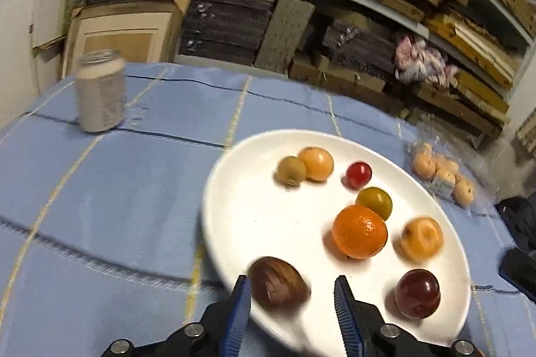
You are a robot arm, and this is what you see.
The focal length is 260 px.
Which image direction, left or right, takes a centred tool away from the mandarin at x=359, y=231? left
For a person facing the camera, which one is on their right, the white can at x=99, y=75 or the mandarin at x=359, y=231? the white can
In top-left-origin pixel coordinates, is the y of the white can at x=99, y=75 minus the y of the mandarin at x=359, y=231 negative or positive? negative
